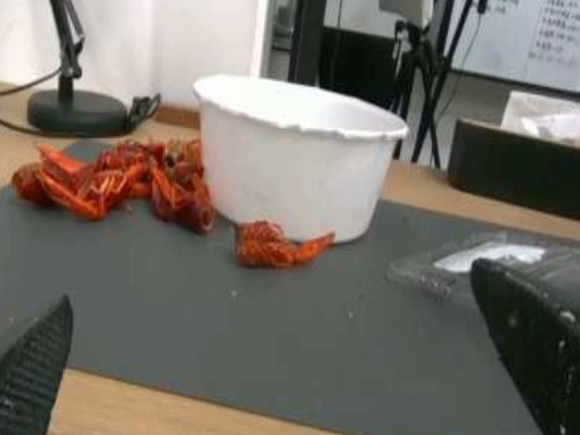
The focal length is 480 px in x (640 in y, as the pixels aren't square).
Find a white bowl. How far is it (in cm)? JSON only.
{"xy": [296, 154], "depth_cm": 42.2}
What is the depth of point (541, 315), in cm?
9.4
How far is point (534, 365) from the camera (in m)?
0.10
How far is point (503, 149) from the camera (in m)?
0.69
